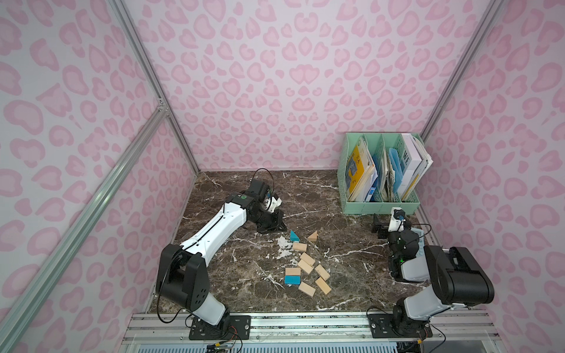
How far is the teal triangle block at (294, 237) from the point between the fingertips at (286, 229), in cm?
14.4
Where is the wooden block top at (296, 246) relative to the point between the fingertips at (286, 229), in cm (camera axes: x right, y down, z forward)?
4.2, 9.3, 11.3
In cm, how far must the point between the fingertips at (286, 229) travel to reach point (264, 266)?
19.7
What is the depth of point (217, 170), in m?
1.25
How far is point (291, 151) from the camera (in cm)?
119.2
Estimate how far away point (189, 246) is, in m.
0.46
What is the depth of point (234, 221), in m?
0.56
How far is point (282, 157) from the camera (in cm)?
121.4
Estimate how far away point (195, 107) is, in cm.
99.1
